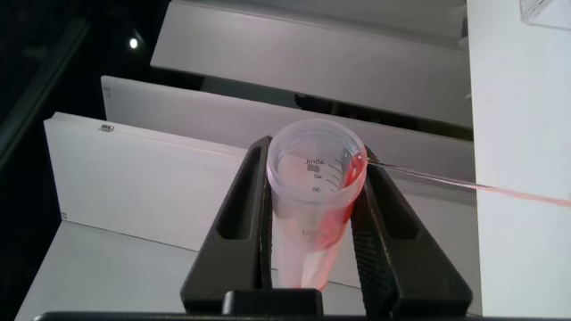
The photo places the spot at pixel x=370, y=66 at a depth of 153.4 cm.
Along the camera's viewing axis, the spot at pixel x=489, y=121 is 34.1 cm out.
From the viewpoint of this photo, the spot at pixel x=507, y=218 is 28.3 cm away.
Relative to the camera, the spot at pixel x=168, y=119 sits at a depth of 120.5 cm.
